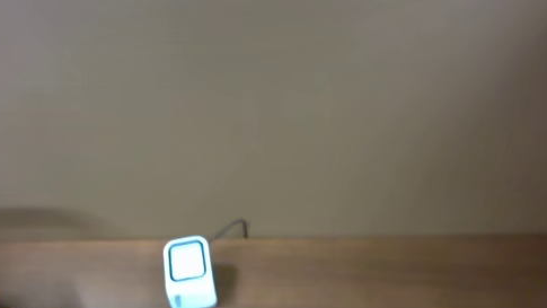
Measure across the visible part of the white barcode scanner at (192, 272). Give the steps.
True size ≈ 8.9 cm
Endpoints: (165, 277), (211, 270)
Size in the image = √((211 - 165)² + (277 - 270)²) = 47 px
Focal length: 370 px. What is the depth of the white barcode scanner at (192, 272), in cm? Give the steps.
Depth = focal length · true size / size in the image = 370 · 8.9 / 47 = 70.1 cm
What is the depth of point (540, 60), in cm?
53.6
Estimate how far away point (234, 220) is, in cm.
82.4
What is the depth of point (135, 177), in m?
0.775
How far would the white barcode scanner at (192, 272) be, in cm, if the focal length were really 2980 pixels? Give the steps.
Depth = focal length · true size / size in the image = 2980 · 8.9 / 47 = 564.3 cm
